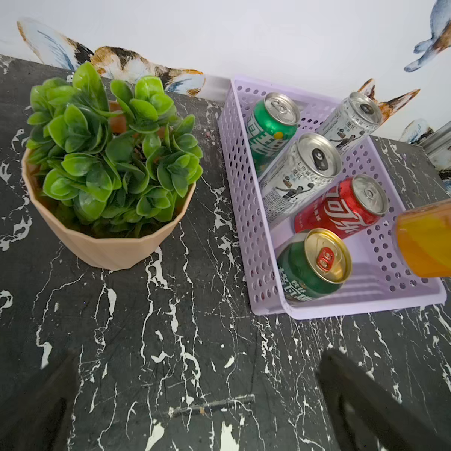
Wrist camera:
**Question:** How deep is the orange can @ (442, 245) relative to the fingertips, in the gripper's pointing direction?
**Answer:** I'd say 0.131 metres.

**Question:** Measure how far the dark green can @ (314, 260) is from the gripper's fingertips.
**Answer:** 0.183 metres away.

**Question:** Tell me whether the orange can @ (442, 245) is left or right of the end effector.
**Answer:** The orange can @ (442, 245)? right.

